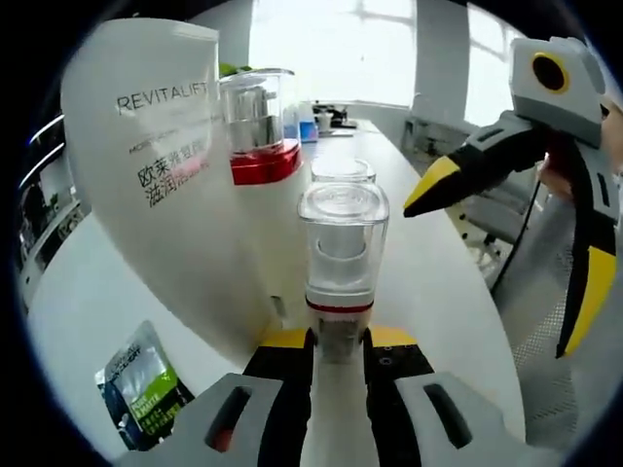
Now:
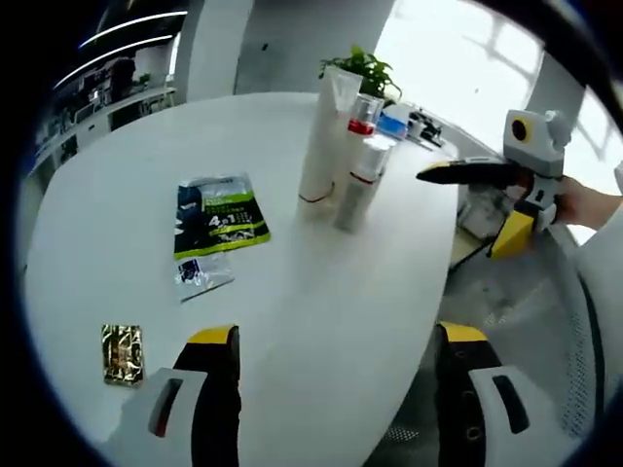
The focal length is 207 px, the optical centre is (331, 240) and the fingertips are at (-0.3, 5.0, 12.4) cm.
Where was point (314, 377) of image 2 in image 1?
out of view
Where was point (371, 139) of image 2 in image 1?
[307, 180]
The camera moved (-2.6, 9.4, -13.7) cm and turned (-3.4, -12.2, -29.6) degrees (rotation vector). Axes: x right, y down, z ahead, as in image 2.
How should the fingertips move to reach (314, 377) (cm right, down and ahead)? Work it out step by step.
In image 1: out of view, so can't triangulate
Depth ~ 14.5 cm
Right of the camera ~ -1.4 cm
Down from the camera ~ 11.5 cm
From the fingertips = (right, down, depth) - fingertips = (-1.4, 11.5, 14.5) - (-0.3, 5.0, 12.4) = (-1.1, 6.5, 2.1) cm
Between the fingers? no
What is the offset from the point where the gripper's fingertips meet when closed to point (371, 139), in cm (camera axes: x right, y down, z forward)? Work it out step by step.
In image 1: (307, 180)
Lens distortion: too large to triangulate
Depth ~ 21.2 cm
Right of the camera ~ 4.5 cm
Down from the camera ~ -11.4 cm
From the fingertips = (right, down, depth) - fingertips = (4.5, -11.4, 21.2) - (-0.3, 5.0, 12.4) = (4.8, -16.4, 8.8) cm
Between the fingers? no
